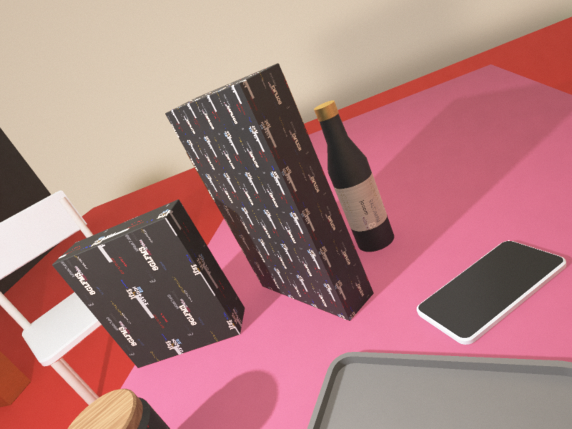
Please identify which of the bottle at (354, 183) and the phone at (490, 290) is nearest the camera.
phone

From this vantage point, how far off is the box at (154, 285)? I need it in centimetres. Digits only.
49.7

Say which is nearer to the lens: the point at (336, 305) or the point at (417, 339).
point at (417, 339)

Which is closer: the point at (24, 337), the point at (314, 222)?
point at (314, 222)

